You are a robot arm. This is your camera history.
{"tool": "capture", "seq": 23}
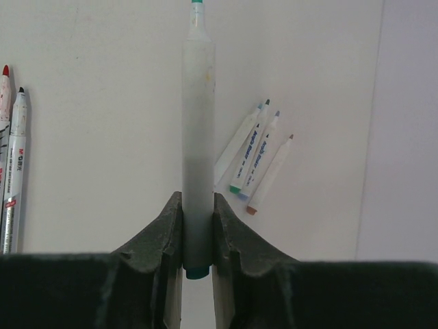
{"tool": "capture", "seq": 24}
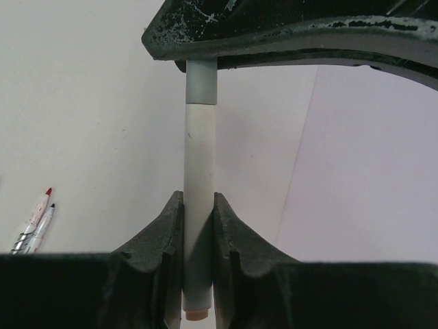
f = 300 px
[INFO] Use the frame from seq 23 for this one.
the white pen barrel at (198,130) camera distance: 11 cm
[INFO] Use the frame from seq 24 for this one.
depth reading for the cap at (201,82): 11 cm
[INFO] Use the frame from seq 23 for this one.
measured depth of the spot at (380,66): 48 cm
